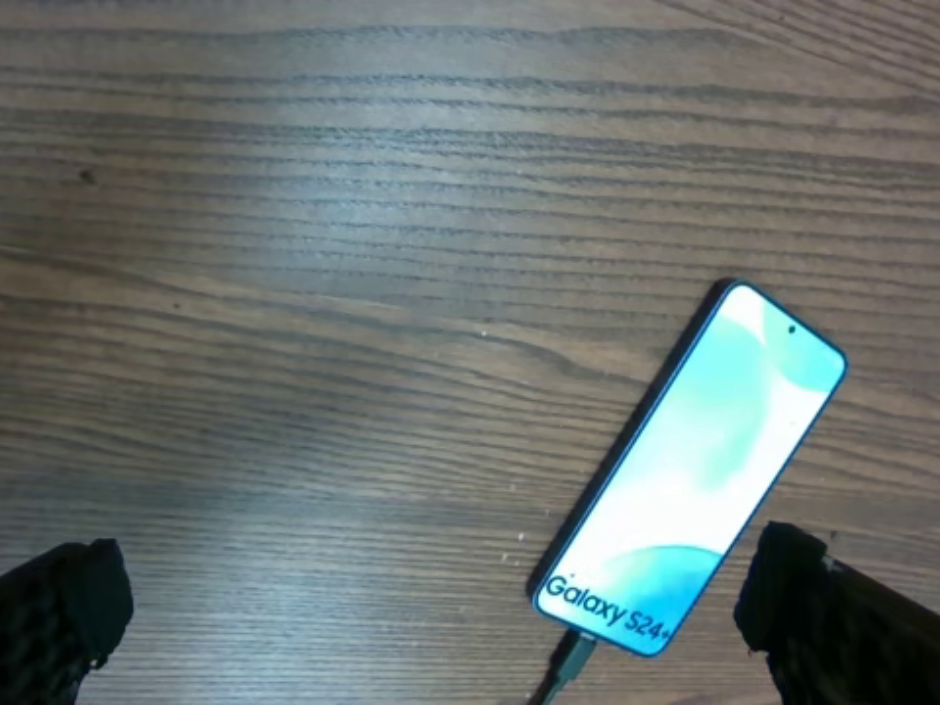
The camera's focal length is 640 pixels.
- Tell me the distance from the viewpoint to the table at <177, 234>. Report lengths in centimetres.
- Around 20.0cm
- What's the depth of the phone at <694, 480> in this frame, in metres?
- Around 0.262m
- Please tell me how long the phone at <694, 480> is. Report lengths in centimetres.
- Around 15.6cm
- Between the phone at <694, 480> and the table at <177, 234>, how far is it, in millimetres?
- Around 220mm
